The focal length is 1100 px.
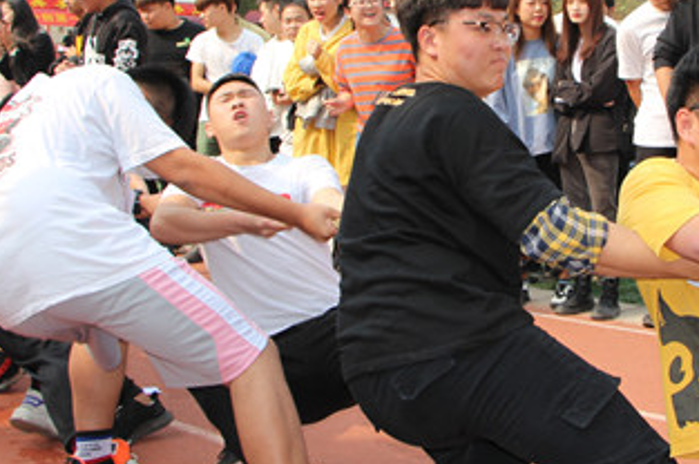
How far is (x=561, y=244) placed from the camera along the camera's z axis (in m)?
2.64

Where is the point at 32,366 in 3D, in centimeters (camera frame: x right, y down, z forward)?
(-133, 56, 501)

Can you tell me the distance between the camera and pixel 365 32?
6728mm

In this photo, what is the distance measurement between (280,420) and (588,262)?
1331 millimetres

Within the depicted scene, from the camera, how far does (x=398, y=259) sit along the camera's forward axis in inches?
116

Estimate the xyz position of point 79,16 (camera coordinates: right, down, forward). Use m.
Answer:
(-2.04, -1.65, 8.65)

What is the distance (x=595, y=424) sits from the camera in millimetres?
2805

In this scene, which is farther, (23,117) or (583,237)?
(23,117)

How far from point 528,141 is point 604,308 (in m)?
1.25

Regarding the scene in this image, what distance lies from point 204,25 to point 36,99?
5.80 m

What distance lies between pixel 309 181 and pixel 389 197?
138 centimetres

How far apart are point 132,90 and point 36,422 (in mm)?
2037

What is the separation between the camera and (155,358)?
3.87m

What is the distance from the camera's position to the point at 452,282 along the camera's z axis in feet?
9.51

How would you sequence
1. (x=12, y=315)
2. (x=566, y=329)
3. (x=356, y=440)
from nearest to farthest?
1. (x=12, y=315)
2. (x=356, y=440)
3. (x=566, y=329)

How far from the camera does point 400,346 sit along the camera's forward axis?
2.94m

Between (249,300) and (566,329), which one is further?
(566,329)

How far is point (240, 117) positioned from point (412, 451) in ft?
5.89

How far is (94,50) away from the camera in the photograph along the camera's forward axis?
7.72m

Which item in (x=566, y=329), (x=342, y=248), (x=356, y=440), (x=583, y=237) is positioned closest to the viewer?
(x=583, y=237)

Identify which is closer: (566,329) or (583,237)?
(583,237)

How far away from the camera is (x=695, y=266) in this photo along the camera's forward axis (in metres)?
2.55

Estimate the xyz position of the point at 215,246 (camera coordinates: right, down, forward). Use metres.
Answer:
(-0.49, 0.05, 4.28)
